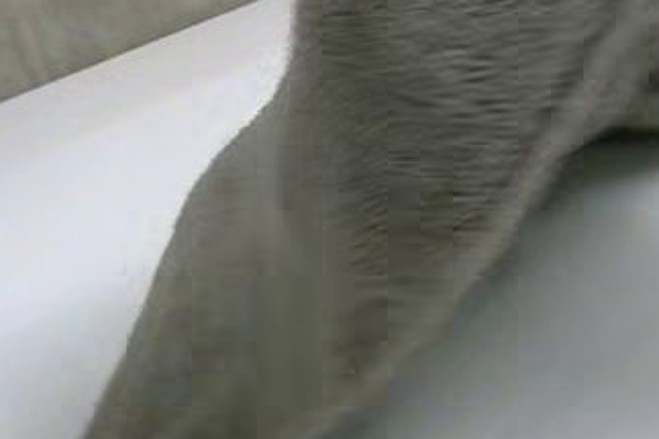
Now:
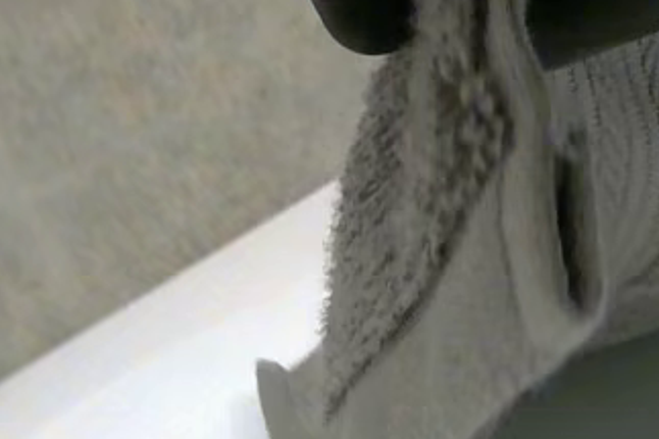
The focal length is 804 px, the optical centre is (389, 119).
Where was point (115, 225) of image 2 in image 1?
out of view
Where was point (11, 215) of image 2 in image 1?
out of view
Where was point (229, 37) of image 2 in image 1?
out of view
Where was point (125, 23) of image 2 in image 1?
out of view
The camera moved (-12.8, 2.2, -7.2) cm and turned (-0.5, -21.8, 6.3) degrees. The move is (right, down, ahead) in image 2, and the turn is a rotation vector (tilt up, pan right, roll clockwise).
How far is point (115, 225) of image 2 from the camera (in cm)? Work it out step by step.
In image 1: out of view, so can't triangulate
Estimated depth ≈ 67.5 cm
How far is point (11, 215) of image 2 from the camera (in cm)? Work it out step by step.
In image 1: out of view, so can't triangulate
Estimated depth ≈ 64.8 cm
